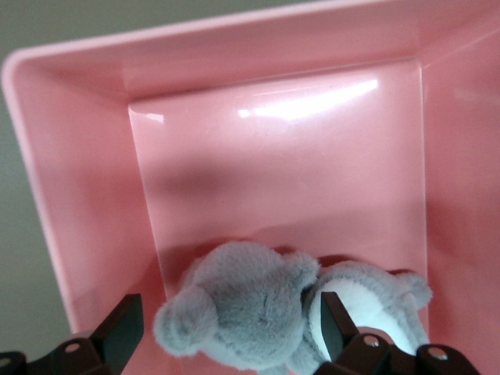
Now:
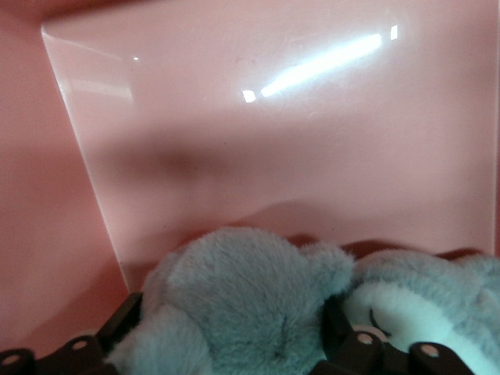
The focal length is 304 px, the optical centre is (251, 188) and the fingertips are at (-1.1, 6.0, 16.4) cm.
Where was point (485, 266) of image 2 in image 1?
[412, 279]
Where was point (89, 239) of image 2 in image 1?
[142, 238]
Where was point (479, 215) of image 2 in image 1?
[414, 244]
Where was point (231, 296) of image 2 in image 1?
[231, 280]
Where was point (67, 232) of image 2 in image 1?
[131, 232]
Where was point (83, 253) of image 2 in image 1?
[139, 248]
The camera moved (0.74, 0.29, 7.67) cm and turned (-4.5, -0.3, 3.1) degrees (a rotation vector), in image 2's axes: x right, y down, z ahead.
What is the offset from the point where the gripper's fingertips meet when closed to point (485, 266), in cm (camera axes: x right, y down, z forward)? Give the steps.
In image 1: (412, 279)
Lens distortion: small
With the camera's turn undone = (412, 279) rotated by (4.5, 0.3, -3.1) degrees = (415, 245)
Shift in x = 415 - 485 = -70 px
Pixels from centre = 415 - 251 = 164 px
Depth = (focal length × move right - pixels from centre × move ahead) / shift = (304 × 0.74 - 164 × 7.67) / (-70) = (224.96 - 1257.88) / (-70) = -1032.92 / (-70) = 14.8 cm
Right of the camera = (x - centre x) × depth / focal length = (485 - 251) × 14.8 / 304 = 11.4 cm
Down from the camera = (y - centre y) × depth / focal length = (266 - 188) × 14.8 / 304 = 3.8 cm
From the fingertips = (right, down, depth) - fingertips = (11.4, 3.8, 14.8) - (-1.1, 6.0, 16.4) = (12.5, -2.2, -1.6) cm
Would closing now pinch that exact spot? no
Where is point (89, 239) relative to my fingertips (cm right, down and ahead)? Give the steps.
In image 1: (142, 238)
Lens distortion: small
With the camera's turn undone = (142, 238) rotated by (4.5, 0.3, -3.1) degrees = (147, 219)
Shift in x = 147 - 89 = 58 px
Pixels from centre = 147 - 251 = -104 px
Depth = (focal length × move right - pixels from centre × move ahead) / shift = (304 × 0.74 - (-104) × 7.67) / 58 = (224.96 - (-797.68)) / 58 = 1022.64 / 58 = 17.6 cm
Right of the camera = (x - centre x) × depth / focal length = (89 - 251) × 17.6 / 304 = -9.4 cm
Down from the camera = (y - centre y) × depth / focal length = (239 - 188) × 17.6 / 304 = 3.0 cm
From the fingertips = (right, down, depth) - fingertips = (-9.4, 3.0, 17.6) - (-1.1, 6.0, 16.4) = (-8.3, -3.0, 1.2) cm
Would closing now pinch that exact spot? no
